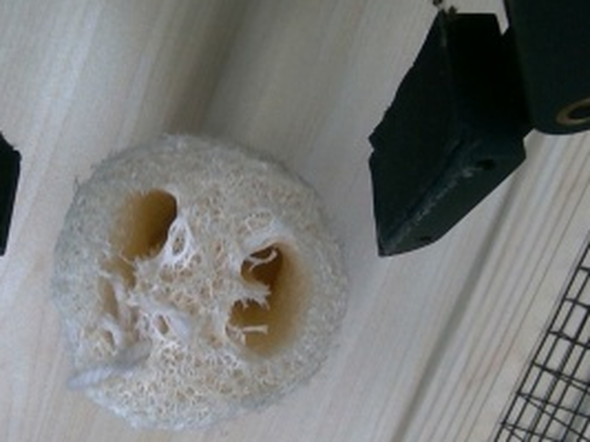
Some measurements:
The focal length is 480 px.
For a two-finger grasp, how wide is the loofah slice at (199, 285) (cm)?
5.8

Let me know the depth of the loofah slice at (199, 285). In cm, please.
9.7

